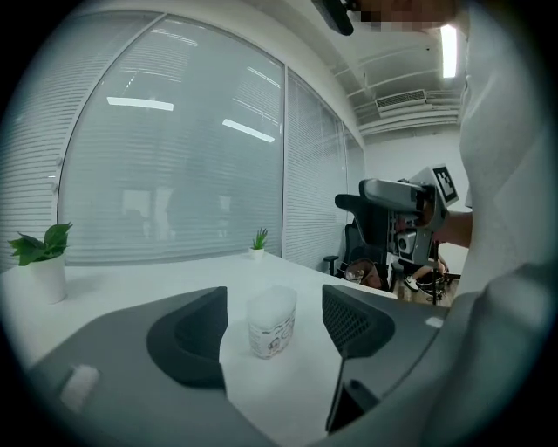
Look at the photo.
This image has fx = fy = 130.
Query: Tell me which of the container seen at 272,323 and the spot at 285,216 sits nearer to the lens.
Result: The container seen at 272,323.
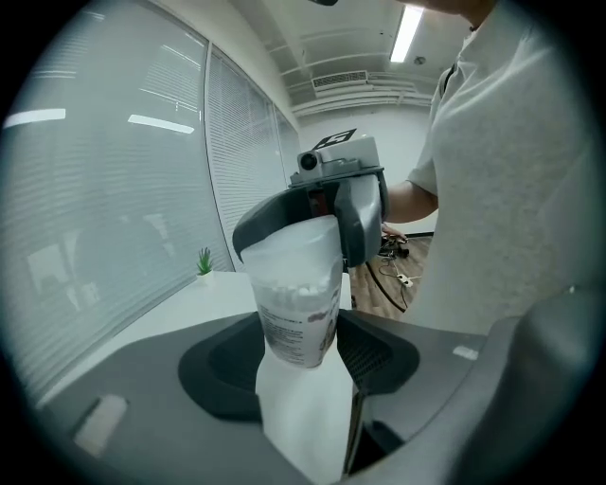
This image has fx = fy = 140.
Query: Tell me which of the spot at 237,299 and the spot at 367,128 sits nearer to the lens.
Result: The spot at 237,299.
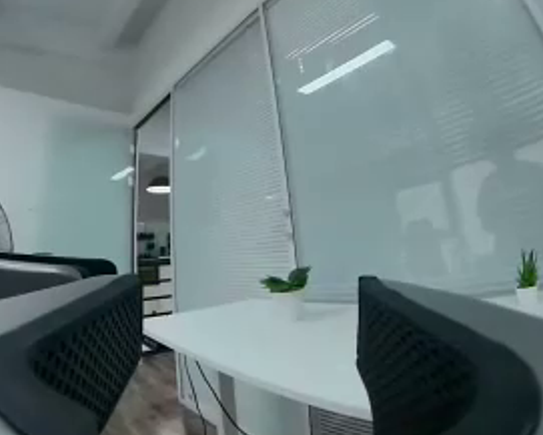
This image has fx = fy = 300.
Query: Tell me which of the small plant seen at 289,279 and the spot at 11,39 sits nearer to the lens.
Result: The small plant seen at 289,279.
